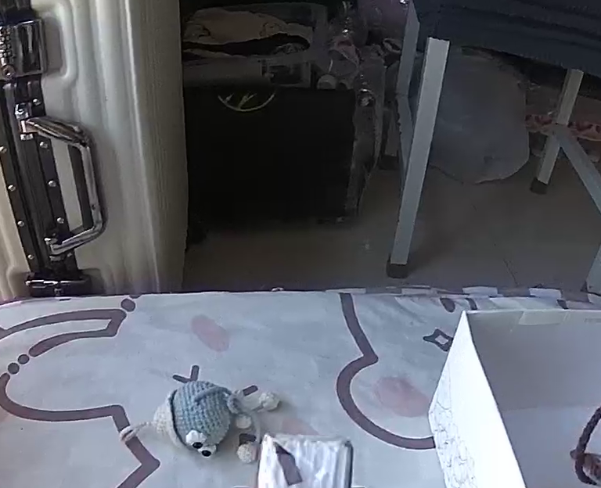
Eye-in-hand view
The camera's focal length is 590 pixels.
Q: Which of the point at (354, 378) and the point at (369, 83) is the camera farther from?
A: The point at (369, 83)
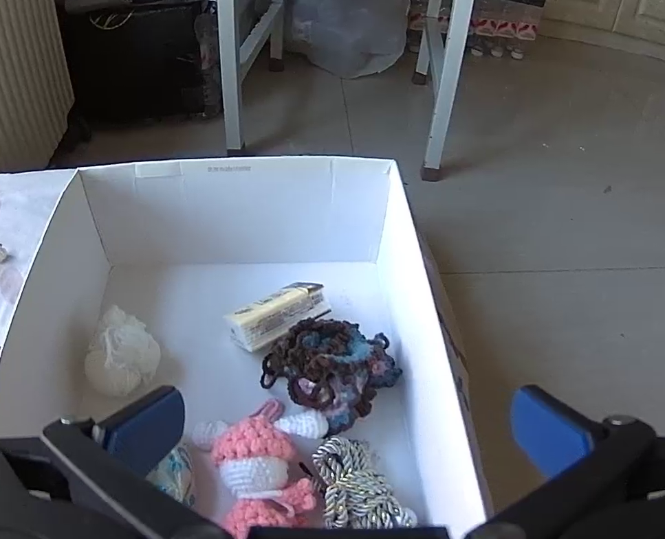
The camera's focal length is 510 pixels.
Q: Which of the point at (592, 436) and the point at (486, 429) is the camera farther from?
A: The point at (486, 429)
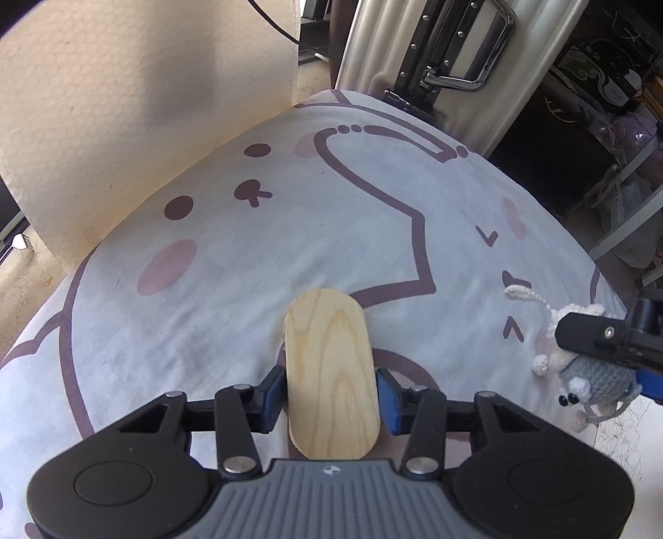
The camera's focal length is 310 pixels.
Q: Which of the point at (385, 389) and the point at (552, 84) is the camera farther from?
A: The point at (552, 84)
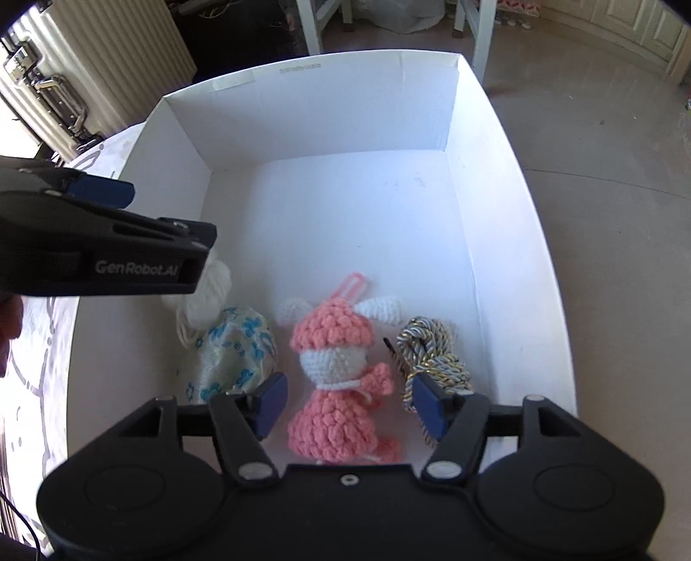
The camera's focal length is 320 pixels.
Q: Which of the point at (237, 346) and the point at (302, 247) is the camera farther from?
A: The point at (302, 247)
